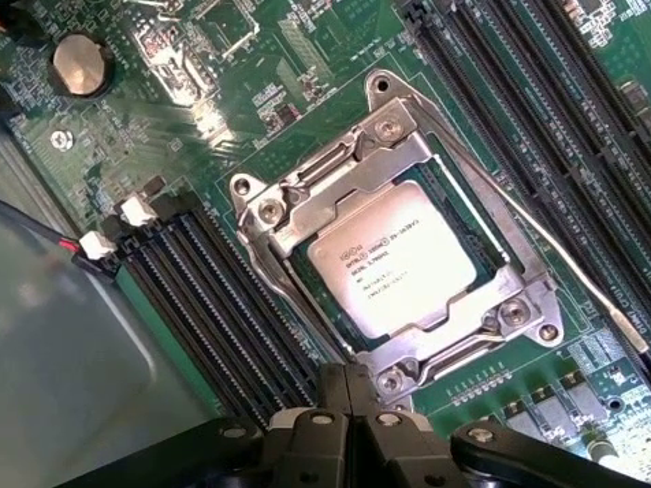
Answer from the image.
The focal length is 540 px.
How far should the jaws open to grab the cpu, in millimeters? Answer: 43
how far is it the coin battery near x=81, y=64 to the green motherboard near x=274, y=25
Use millimeters. Answer: 68
Distance of the green motherboard from the lens, in millimeters? Answer: 172
